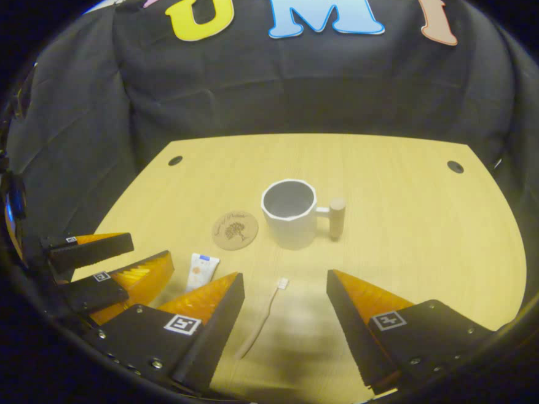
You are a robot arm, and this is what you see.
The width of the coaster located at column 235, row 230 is 8.2 cm.
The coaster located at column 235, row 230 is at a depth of 32.2 cm.
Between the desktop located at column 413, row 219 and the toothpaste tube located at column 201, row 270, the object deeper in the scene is the desktop.
